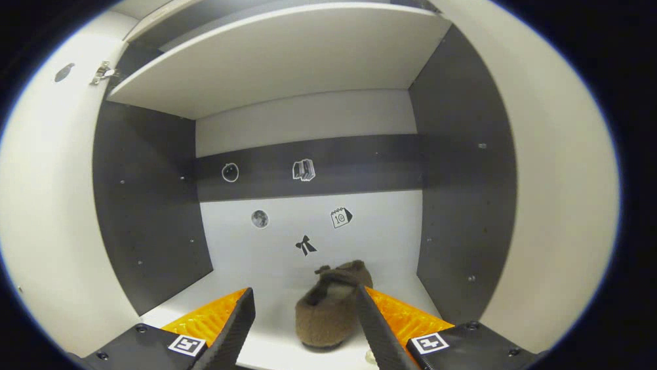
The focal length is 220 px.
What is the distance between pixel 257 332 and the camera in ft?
0.738

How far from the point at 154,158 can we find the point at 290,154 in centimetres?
27.6

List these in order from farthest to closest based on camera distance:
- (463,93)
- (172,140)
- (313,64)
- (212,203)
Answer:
(212,203), (172,140), (313,64), (463,93)

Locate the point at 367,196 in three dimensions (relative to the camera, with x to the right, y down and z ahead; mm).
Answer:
(76, 24, 397)

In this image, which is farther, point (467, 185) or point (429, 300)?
point (429, 300)

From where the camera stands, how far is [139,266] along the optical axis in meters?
0.217

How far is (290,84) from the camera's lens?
12.99 inches

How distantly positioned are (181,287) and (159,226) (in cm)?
16.1

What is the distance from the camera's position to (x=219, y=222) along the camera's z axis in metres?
0.422

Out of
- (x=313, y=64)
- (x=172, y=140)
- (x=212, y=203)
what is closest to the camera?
(x=313, y=64)

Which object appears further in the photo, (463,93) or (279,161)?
(279,161)

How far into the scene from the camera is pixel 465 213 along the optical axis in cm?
22.0

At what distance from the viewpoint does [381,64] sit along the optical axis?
0.882 ft

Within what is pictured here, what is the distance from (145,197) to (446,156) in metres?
0.500

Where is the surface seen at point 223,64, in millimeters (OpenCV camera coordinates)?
(-138, -198, 219)

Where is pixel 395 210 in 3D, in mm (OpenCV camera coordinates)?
(134, 54, 394)

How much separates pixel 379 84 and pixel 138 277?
1.939ft

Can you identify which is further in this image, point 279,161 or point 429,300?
point 279,161

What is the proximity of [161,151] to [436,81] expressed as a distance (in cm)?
49.8

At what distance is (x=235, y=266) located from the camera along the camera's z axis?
427 millimetres

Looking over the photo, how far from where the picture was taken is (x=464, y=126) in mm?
199

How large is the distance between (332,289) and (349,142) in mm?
295

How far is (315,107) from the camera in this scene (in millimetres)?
396
